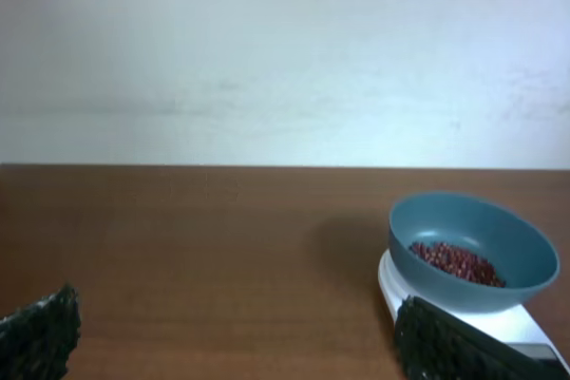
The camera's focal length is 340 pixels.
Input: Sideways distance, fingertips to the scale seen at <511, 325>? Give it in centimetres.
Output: right: 30.1cm
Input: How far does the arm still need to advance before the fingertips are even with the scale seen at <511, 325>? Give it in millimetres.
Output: 205mm
